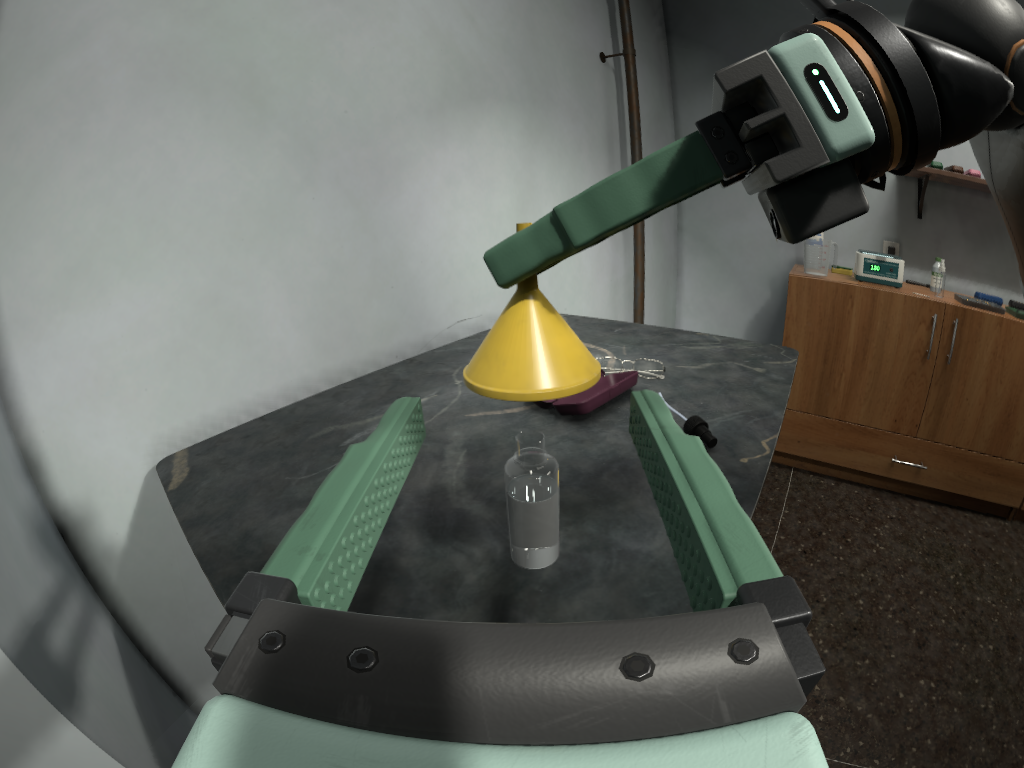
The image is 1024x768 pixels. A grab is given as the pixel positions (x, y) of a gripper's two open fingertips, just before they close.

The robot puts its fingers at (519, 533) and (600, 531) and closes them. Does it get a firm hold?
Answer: No

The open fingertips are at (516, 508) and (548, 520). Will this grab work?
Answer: No

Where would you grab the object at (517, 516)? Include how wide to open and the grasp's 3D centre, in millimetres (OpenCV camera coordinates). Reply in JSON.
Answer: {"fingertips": [[494, 514], [572, 510]], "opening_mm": 62, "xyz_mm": [17, 101, 342]}

